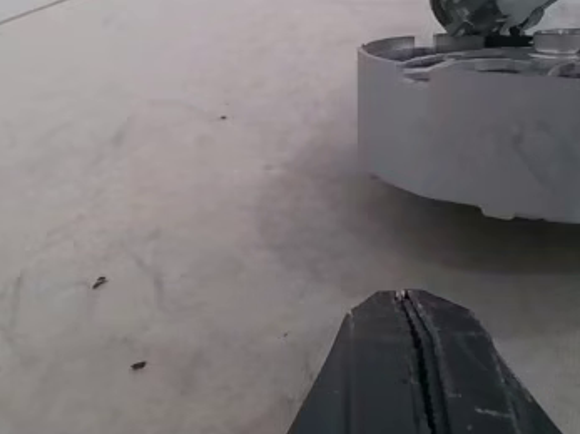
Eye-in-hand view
estimated 3D distance, the spot at pixel 137,154 to the spot at pixel 249,176 ... 3.4 cm.
estimated 3D distance, the spot at pixel 524,348 to the spot at pixel 25,301 ... 9.8 cm.
estimated 3D distance, the spot at pixel 348,267 to the spot at pixel 361,389 ... 6.5 cm.
the spot at pixel 524,348 observed depth ... 10.9 cm.
